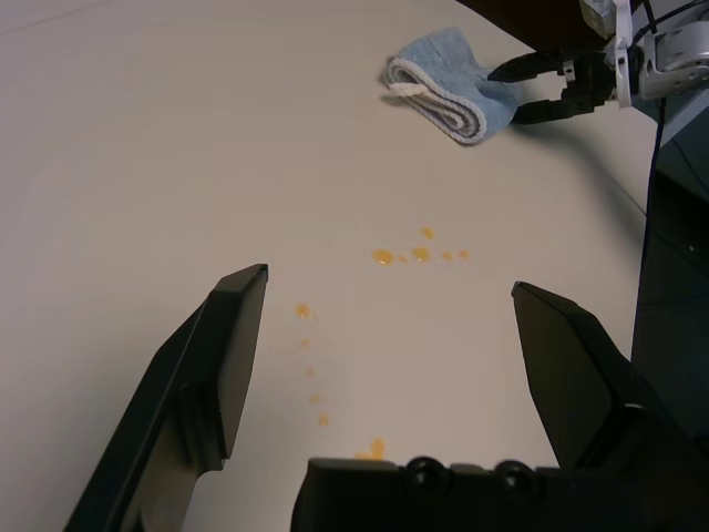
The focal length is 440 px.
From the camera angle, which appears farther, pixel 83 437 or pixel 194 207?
pixel 194 207

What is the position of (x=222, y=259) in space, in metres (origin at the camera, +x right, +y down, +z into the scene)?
(-0.087, -0.006, 0.288)

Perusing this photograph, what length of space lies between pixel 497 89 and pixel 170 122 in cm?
34.8

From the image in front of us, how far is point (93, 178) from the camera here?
29.6 centimetres

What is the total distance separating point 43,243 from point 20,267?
2.0cm

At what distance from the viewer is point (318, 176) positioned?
0.358m

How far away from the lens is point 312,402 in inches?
10.10

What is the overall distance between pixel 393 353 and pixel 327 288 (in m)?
0.063

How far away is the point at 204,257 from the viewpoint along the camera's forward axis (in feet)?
0.937

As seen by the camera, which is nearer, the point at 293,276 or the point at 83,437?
the point at 83,437

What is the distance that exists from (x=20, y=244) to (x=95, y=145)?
0.093 metres

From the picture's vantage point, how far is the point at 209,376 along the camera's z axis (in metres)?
0.077

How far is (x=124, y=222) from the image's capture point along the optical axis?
0.933 feet

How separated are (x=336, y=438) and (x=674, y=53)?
1.396 ft

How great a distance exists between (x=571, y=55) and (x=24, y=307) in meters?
0.490

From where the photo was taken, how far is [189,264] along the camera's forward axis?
0.280 metres

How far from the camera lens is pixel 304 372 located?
0.266m

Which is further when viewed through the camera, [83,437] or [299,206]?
[299,206]

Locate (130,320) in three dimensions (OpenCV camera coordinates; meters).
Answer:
(-0.129, 0.030, 0.250)

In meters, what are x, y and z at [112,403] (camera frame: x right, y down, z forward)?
(-0.124, 0.070, 0.223)

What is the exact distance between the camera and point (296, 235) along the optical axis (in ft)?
1.047
